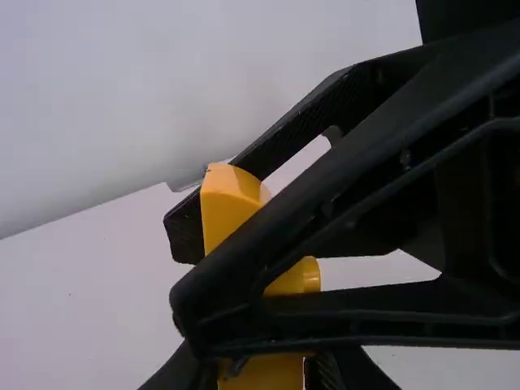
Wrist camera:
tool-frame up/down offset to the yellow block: 4.6 cm up
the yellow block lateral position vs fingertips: 0.7 cm left
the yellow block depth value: 6.2 cm
